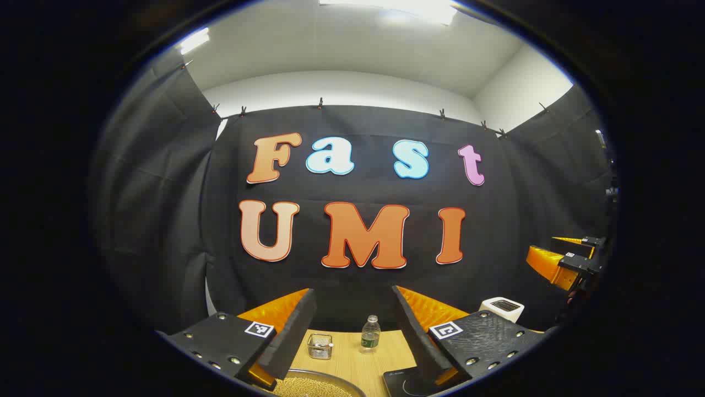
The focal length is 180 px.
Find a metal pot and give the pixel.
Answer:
(317, 385)

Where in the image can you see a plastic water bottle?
(370, 334)

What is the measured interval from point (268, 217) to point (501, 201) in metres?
0.95

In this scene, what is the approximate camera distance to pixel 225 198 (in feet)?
2.10

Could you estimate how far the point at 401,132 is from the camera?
0.71 meters

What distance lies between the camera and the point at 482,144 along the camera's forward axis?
0.66 m

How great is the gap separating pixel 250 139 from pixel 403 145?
0.70 meters

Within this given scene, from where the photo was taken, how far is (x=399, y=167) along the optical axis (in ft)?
2.25

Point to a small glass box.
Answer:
(320, 346)

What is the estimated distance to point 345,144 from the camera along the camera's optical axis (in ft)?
2.21

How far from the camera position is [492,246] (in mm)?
504

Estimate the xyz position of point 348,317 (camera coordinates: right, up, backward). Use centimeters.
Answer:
(-1.1, -51.3, -54.9)

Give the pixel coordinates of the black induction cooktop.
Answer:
(402,382)

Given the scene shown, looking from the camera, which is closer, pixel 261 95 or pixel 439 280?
pixel 439 280

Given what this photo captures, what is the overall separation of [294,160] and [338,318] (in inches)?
28.89

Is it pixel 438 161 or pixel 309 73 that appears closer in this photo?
pixel 438 161

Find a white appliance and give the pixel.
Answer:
(503, 307)

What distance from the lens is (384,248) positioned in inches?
24.06

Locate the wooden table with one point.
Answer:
[346, 358]

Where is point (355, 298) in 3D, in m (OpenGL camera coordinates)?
(0.014, -0.409, -0.572)

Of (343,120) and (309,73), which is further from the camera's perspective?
(309,73)

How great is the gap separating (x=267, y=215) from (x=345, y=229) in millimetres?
307

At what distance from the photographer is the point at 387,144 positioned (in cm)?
69.7
